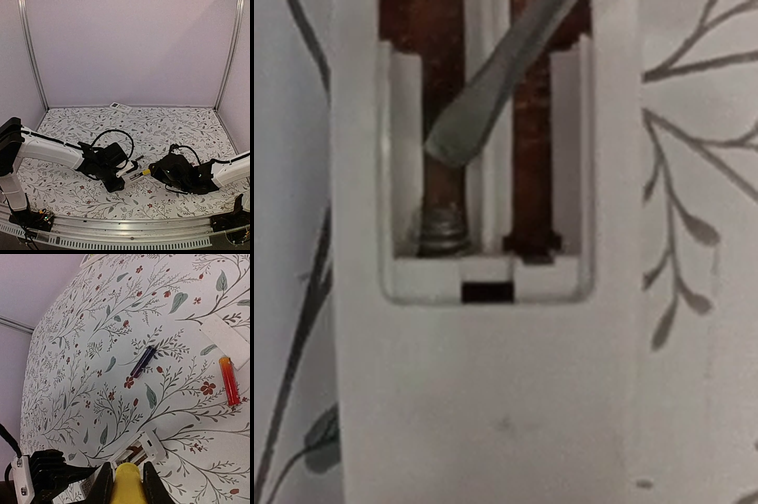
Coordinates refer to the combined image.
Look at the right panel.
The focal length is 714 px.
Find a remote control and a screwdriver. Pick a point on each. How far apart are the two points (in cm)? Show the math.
Remote control: pixel (484, 438), depth ≈ 7.8 cm
Screwdriver: pixel (527, 20), depth ≈ 7.8 cm
Gap in the image plane ≈ 4.7 cm
Depth gap = 7.8 - 7.8 = 0.0 cm
Straight-line distance = √(gap in the image plane² + depth gap²) = √(4.7² + 0.0²) = 4.7 cm
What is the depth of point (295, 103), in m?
0.097
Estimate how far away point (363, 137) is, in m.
0.078
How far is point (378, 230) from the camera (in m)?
0.078
